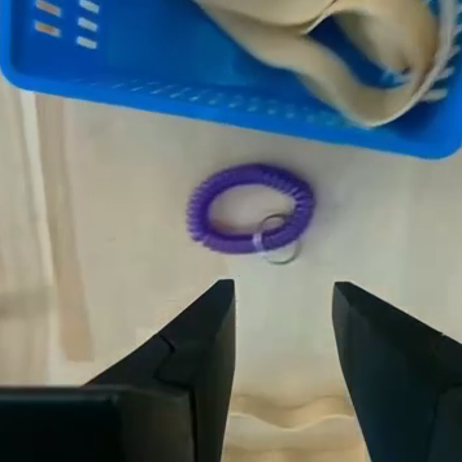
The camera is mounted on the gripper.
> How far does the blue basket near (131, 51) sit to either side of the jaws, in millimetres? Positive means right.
-59
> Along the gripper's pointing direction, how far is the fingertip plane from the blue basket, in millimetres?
101
